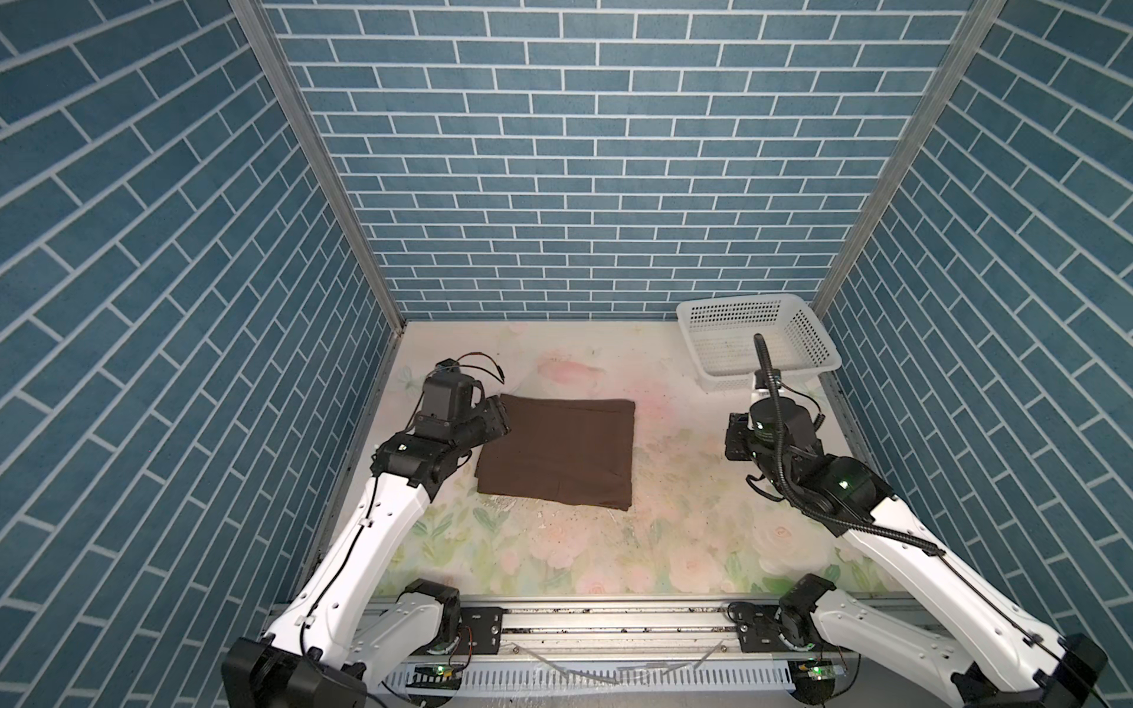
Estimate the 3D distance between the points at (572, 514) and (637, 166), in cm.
74.1
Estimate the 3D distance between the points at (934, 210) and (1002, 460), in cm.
47.0
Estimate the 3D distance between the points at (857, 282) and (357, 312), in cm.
123.8
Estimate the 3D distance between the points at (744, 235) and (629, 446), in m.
0.581
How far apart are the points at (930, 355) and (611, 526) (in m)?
0.707
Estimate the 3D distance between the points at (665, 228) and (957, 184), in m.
0.545
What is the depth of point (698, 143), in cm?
88.8
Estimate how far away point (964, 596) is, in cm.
42.7
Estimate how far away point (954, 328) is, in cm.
78.4
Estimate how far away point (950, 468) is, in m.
0.795
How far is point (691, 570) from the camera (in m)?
0.821
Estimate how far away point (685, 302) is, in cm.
115.3
